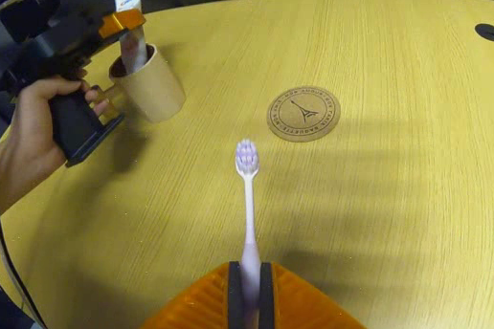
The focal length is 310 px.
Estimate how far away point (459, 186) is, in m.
0.26
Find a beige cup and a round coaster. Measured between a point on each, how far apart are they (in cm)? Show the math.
Beige cup: at (148, 86), depth ≈ 40.5 cm
Round coaster: at (302, 115), depth ≈ 38.4 cm
Gap across the image ≈ 20.9 cm
Depth gap = 40.5 - 38.4 = 2.1 cm
Total distance = √(gap across the image² + depth gap²) = √(20.9² + 2.1²) = 21.0 cm
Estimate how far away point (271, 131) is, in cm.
38.4
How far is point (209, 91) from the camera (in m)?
0.47
